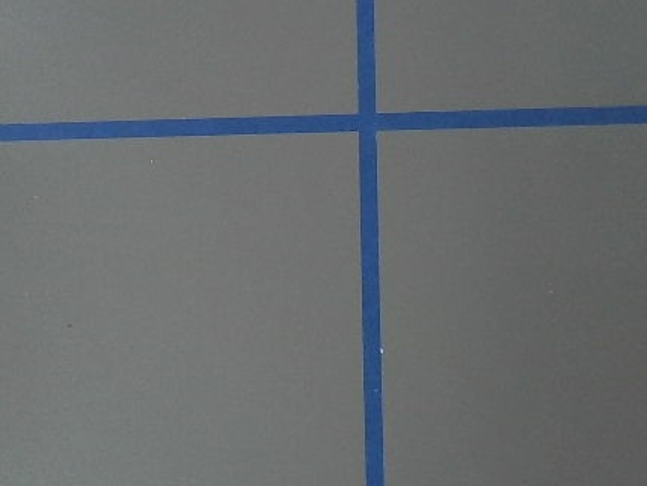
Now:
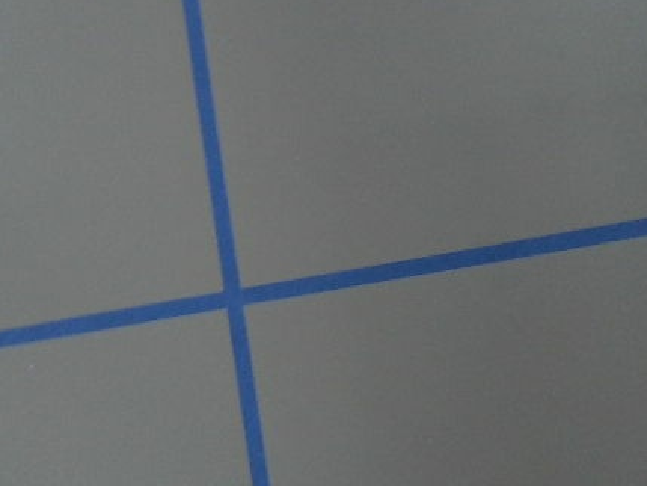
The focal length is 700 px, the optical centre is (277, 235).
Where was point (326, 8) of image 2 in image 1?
out of view
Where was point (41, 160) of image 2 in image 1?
out of view
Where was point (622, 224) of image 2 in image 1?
out of view
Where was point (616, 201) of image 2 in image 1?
out of view
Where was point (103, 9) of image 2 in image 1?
out of view
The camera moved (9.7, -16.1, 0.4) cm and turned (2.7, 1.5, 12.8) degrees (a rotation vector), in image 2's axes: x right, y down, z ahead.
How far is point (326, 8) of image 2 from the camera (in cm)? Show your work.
Match in image 1: out of view, so can't triangulate
Estimated depth: about 40.4 cm
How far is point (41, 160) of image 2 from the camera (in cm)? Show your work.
Match in image 1: out of view, so can't triangulate
Estimated depth: about 40.5 cm
